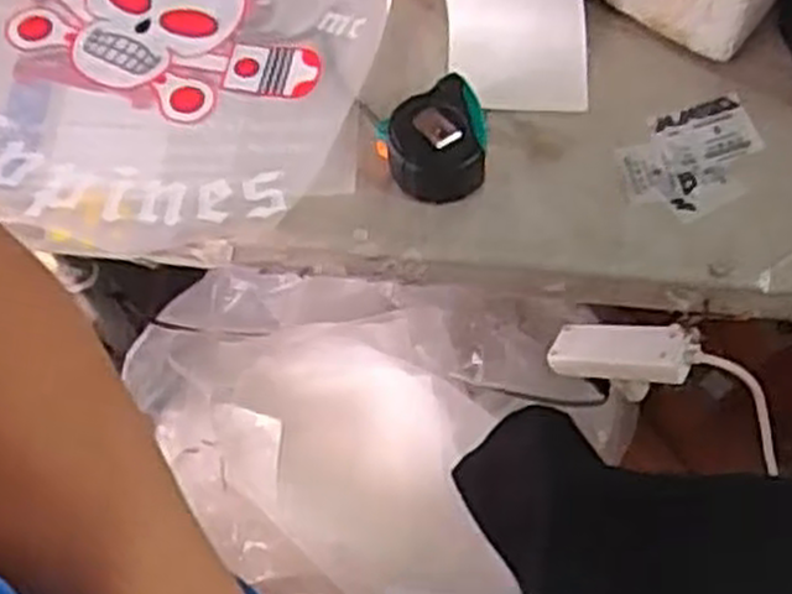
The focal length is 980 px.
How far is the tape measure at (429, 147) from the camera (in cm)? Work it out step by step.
Opposite edges: (445, 75), (445, 204)
Real size ≈ 8.7 cm
Apparent size = 204 - 75 = 129 px
Distance from the camera = focal length * real size / apparent size = 980 * 8.7 / 129 = 66.1 cm
